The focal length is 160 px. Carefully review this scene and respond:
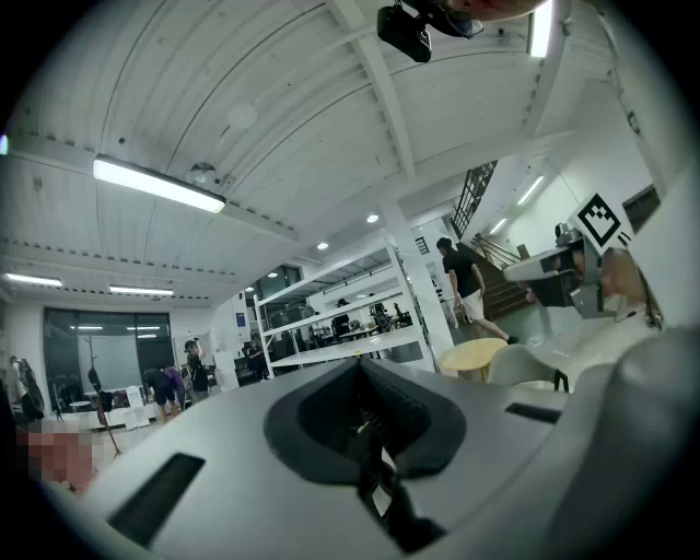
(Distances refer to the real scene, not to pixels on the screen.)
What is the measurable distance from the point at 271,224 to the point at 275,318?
1335mm

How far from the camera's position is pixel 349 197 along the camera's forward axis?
2242mm

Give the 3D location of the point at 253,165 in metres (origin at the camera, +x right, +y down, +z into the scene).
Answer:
(-0.974, -1.122, 1.288)

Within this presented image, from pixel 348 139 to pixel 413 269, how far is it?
5.069 feet

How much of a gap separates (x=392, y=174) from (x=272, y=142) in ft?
4.972

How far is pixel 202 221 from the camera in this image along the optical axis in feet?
5.335

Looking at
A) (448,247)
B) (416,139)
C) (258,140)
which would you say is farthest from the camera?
(448,247)

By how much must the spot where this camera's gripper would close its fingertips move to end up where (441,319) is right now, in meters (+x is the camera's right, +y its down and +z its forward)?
(0.956, 0.385, 1.529)

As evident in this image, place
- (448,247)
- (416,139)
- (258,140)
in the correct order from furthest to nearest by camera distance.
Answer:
(448,247)
(416,139)
(258,140)

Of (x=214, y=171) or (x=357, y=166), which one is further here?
(x=357, y=166)

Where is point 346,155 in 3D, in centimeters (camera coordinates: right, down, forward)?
(-6.8, -134.5, 154.5)

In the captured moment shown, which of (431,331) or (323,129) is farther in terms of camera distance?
(431,331)

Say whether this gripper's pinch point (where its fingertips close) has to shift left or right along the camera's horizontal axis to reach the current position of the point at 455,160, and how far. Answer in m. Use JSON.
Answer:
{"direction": "right", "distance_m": 1.352}

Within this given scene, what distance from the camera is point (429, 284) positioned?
1.719 m

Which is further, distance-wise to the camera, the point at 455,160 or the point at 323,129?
the point at 455,160

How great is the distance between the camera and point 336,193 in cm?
207.1

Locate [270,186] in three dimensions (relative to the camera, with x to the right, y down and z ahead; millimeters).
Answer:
(-929, -1062, 1622)

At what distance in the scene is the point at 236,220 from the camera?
5.394 feet

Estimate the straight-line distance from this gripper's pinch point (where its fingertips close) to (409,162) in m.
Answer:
2.145

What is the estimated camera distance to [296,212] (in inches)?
86.65

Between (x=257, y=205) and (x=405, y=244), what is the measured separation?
188.0 cm

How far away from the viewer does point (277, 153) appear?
4.177 ft

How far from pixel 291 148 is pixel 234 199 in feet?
2.965

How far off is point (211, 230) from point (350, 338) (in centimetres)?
335.6

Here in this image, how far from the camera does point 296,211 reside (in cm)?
217.8

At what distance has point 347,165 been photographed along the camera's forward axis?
1.682 m

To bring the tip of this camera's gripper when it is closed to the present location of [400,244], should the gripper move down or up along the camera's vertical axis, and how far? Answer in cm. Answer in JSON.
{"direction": "up", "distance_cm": 46.8}
